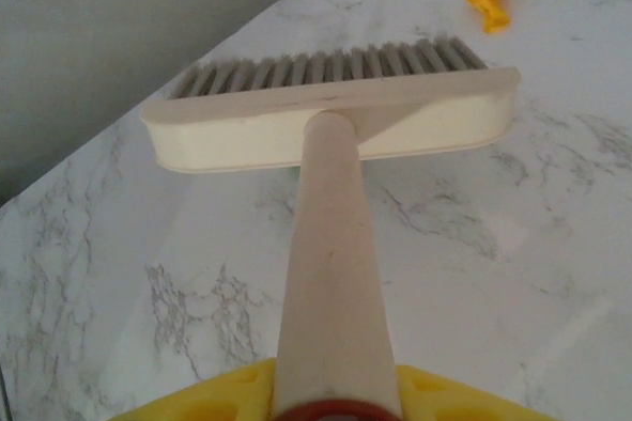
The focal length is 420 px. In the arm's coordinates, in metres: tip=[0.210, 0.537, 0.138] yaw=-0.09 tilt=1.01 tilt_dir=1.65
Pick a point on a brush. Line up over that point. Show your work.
Brush: at (335, 115)
Where the gripper would land: (337, 377)
Error right in the picture ≈ -0.006 m
Error up in the picture ≈ 0.096 m
Picture right, in the arm's axes = (cos(yaw), sin(yaw)) = (cos(-0.09), sin(-0.09)) = (0.996, -0.090)
Picture up, in the arm's axes = (-sin(yaw), cos(yaw)) = (0.090, 0.996)
Move = error right * picture right + error up * picture up = -0.006 * (0.996, -0.090) + 0.096 * (0.090, 0.996) = (0.003, 0.096) m
Goal = tip + move = (0.210, 0.537) + (0.003, 0.096) = (0.213, 0.633) m
Length of the move = sqrt(0.003^2 + 0.096^2) = 0.096 m
Lined up before moving (within 0.02 m)? 0.096 >= 0.02, so no
